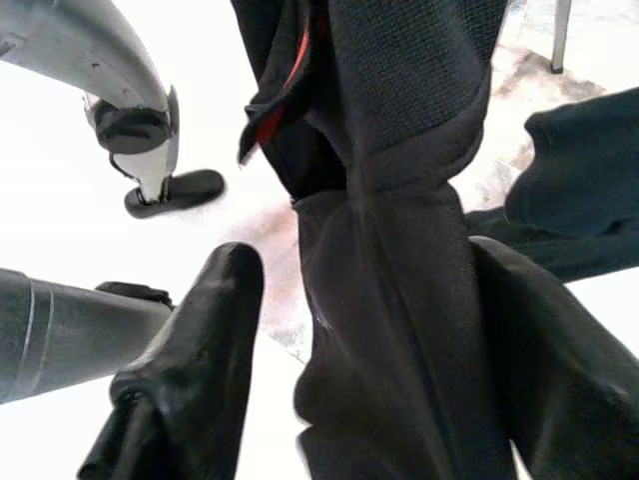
Question: Please report the distance between the lens and the spot at (x=457, y=329).
Answer: About 7.1 centimetres.

Question: Check if the spot at (x=395, y=68) is closer to camera than the spot at (x=48, y=294). Reply YES or NO.
Answer: YES.

Question: I need to know: is the spot at (x=100, y=114) nearer the camera than the spot at (x=402, y=213) is? Reply YES or NO.
Answer: NO.

Question: What distance is there between the spot at (x=458, y=423) and the spot at (x=155, y=116)?
Answer: About 44.2 centimetres.

Question: The spot at (x=458, y=423): more than 5 centimetres from the lens or not? Reply YES or NO.
Answer: YES.

Question: how far between the spot at (x=395, y=68) and the spot at (x=48, y=294)
Answer: About 27.7 centimetres.

Question: What depth does the camera see the spot at (x=155, y=116) at?
Answer: About 43.1 centimetres.

Question: What is the true 3D distance from the spot at (x=100, y=114) to the spot at (x=402, y=213)?
Answer: About 42.3 centimetres.

